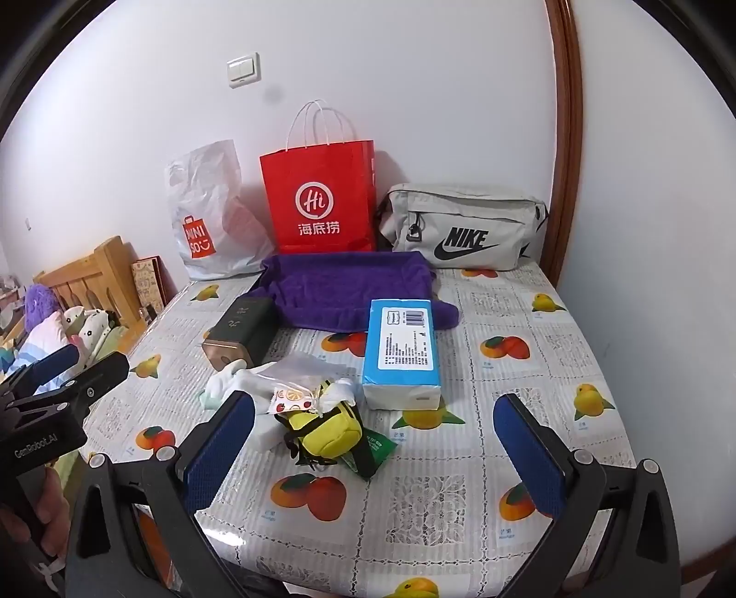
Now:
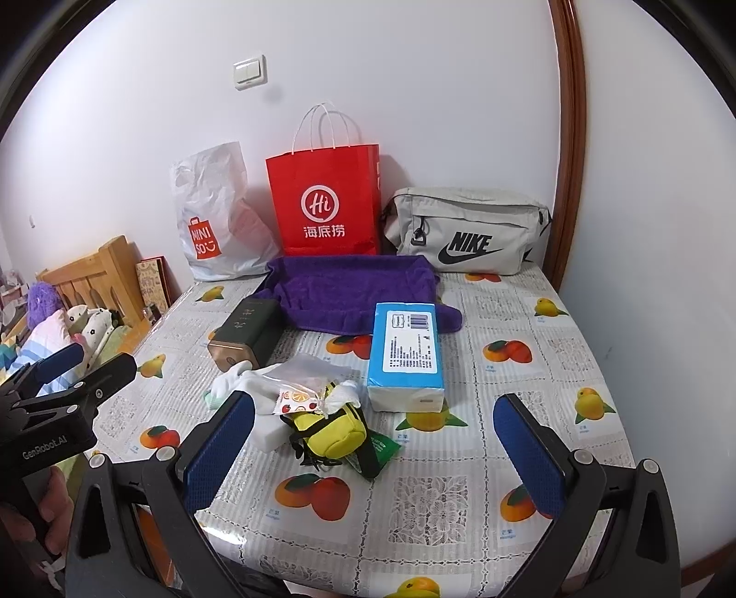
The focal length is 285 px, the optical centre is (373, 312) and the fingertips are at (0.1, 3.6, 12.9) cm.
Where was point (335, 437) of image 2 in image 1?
[330, 436]
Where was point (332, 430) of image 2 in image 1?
[327, 428]
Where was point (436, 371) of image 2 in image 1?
[432, 368]
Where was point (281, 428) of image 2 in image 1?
[276, 428]
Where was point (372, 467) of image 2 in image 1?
[368, 466]
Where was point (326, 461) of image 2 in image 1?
[322, 460]
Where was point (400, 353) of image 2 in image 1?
[396, 350]
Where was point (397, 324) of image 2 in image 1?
[392, 321]
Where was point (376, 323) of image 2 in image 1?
[371, 320]
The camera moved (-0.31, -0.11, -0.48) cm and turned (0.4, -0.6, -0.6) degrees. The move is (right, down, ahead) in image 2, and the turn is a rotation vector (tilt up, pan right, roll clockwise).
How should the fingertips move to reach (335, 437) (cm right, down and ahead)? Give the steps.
Match in image 1: (330, 436)
Lens distortion: small
Corrected for the turn = (330, 436) rotated by (-0.4, 0.6, 0.6) degrees = (332, 438)
Disparity in x = 332 - 335 = -3 px, too small to triangulate
Depth by eye: about 26.3 cm
Right of the camera: about -3.8 cm
Down from the camera: about 12.4 cm
Offset = (right, down, depth) - fingertips = (-3.8, 12.4, 26.3) - (0.1, 3.6, 12.9) = (-3.9, 8.8, 13.4) cm
Between the fingers? no
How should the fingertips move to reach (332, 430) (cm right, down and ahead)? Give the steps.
Match in image 1: (327, 428)
Lens distortion: small
Corrected for the turn = (327, 428) rotated by (-0.4, 0.6, 0.6) degrees = (329, 430)
Disparity in x = 329 - 332 = -3 px, too small to triangulate
Depth by eye: about 27.0 cm
Right of the camera: about -4.2 cm
Down from the camera: about 11.9 cm
Offset = (right, down, depth) - fingertips = (-4.2, 11.9, 27.0) - (0.1, 3.6, 12.9) = (-4.3, 8.3, 14.1) cm
Between the fingers? no
